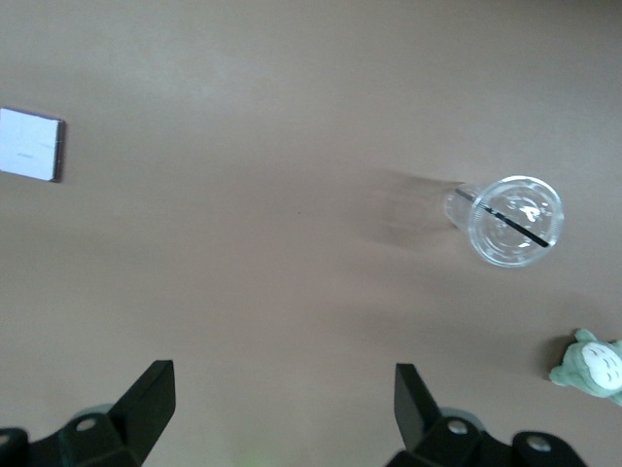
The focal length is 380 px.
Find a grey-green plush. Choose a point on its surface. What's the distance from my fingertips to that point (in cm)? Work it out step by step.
Where the fingertips would meet: pixel (288, 372), depth ≈ 16.4 cm
Grey-green plush: pixel (592, 367), depth ≈ 51.4 cm
Forward = object depth − fingertip depth = 51.4 − 16.4 = 35.0 cm
Right of the fingertips ≈ 39.6 cm
Down from the fingertips ≈ 12.3 cm
Distance = √(forward² + right² + down²) = √(35.0² + 39.6² + 12.3²) = 54.3 cm
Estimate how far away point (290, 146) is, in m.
0.517
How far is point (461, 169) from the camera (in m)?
0.520
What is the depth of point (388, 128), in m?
0.510
